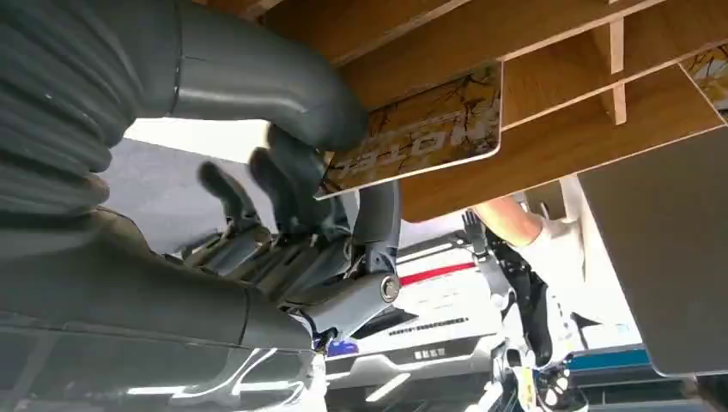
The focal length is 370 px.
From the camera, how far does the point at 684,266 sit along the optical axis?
19.2cm

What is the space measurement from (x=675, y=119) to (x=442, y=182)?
0.085 m

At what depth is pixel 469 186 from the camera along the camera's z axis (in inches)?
6.27

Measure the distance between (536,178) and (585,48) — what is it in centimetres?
4.9

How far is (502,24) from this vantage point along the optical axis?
0.108 metres

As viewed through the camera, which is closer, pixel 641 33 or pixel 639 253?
pixel 641 33

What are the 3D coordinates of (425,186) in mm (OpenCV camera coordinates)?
(27, -10, 167)

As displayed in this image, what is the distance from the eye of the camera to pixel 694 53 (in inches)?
4.22

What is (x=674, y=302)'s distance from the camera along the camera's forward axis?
0.189 meters

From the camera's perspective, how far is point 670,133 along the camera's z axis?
0.129m

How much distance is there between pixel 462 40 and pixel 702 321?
18.6cm

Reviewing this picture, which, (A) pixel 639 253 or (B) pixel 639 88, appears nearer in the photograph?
(B) pixel 639 88

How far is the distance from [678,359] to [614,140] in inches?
4.92

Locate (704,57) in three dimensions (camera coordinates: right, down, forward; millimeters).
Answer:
(98, -44, 106)

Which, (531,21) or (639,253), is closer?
(531,21)

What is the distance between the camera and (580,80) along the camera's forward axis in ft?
0.392

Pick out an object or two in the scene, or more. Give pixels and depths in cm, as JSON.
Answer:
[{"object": "rack", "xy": [549, 129], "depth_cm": 14.8}]

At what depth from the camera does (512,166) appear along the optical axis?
0.500 feet
